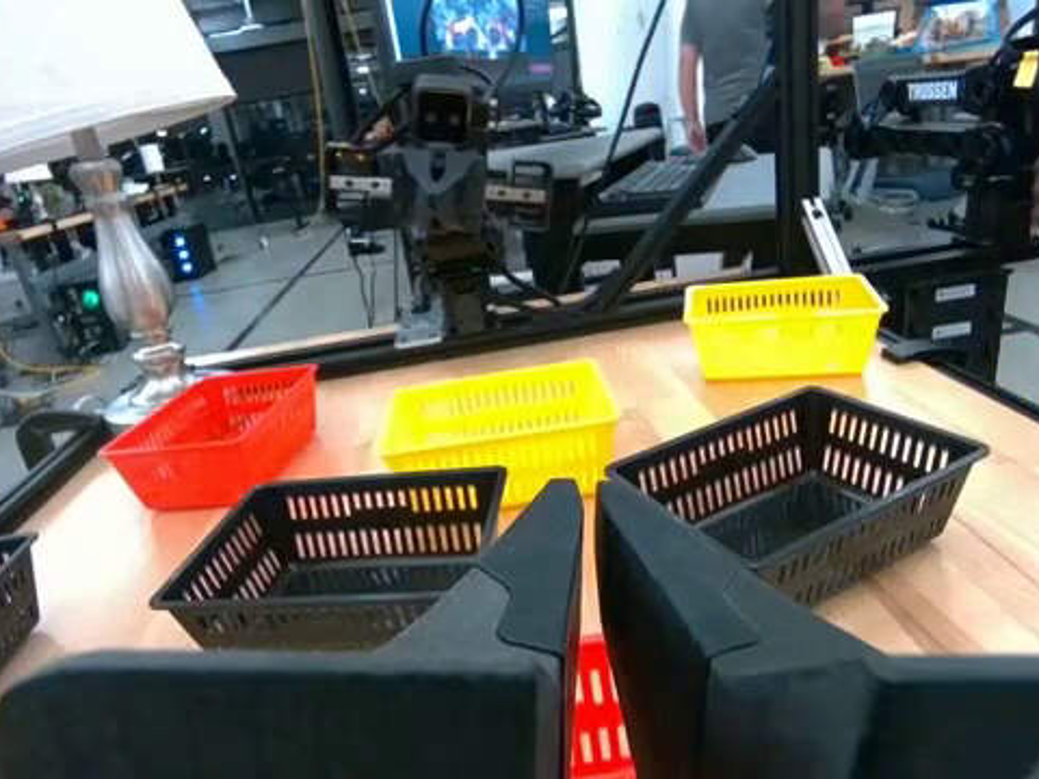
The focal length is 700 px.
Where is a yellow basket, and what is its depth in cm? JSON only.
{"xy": [475, 407], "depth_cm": 52.4}
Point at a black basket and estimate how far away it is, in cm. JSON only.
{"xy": [814, 479], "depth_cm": 42.2}
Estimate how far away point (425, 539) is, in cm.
40.4
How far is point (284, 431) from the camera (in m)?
0.55
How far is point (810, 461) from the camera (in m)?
0.42
